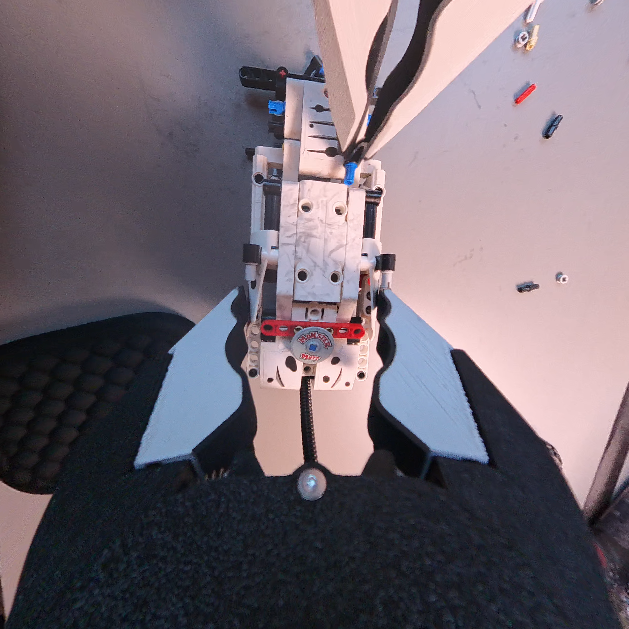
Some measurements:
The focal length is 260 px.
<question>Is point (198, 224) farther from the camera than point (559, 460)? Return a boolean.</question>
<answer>false</answer>
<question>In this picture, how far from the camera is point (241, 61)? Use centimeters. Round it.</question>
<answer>18</answer>
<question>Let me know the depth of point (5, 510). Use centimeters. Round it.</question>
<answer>22</answer>
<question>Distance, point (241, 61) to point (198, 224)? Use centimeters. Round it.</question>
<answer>11</answer>
